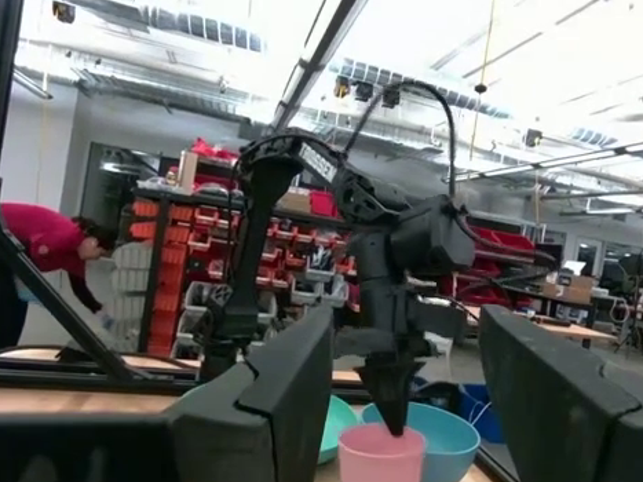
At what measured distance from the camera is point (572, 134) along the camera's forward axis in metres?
4.518

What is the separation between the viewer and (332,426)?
64.2cm

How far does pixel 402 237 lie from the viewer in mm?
444

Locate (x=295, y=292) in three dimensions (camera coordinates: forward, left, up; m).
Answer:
(2.364, 0.132, -0.272)

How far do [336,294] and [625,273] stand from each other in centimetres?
413.2

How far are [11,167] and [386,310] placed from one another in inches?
218.24

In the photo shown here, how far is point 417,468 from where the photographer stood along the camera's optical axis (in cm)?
40.4

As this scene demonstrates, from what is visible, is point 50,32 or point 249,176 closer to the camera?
point 249,176

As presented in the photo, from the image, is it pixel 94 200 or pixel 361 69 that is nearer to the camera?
pixel 361 69

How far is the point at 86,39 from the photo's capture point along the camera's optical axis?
13.849 ft

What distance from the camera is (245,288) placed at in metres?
0.715

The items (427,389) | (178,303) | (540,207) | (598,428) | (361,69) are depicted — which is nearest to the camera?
(598,428)

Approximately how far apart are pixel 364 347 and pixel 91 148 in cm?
554.1

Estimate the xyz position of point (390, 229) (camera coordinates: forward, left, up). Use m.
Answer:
(0.469, -0.074, 0.012)

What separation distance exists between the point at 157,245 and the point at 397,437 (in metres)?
2.169

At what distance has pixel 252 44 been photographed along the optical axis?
3.873 metres

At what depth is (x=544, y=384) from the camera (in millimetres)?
72

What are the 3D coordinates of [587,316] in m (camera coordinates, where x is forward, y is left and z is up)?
(3.364, -2.123, -0.600)

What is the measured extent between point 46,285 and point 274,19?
11.267ft

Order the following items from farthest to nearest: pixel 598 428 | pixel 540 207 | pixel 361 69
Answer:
pixel 540 207, pixel 361 69, pixel 598 428

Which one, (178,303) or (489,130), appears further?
(489,130)

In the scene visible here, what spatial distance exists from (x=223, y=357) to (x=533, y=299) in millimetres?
3349

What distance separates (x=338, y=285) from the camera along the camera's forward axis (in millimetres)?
2353
